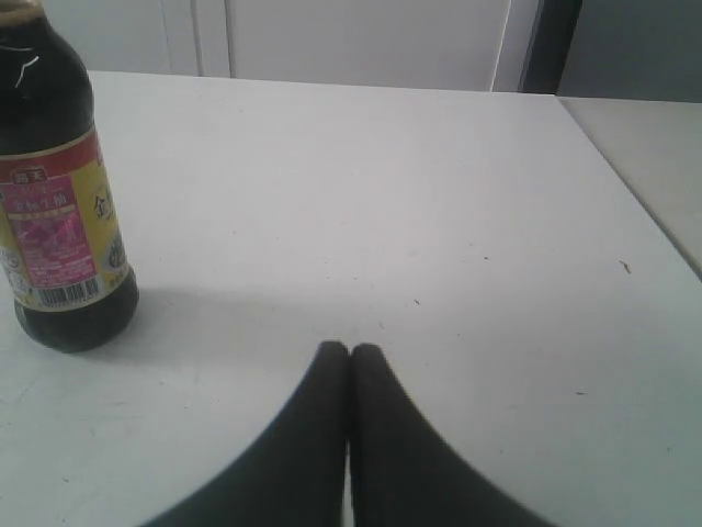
point x=523, y=111 camera distance: 25.4 in.
point x=664, y=419 → point x=399, y=108 length: 17.1 in.
point x=664, y=419 distance to camera: 11.9 in.
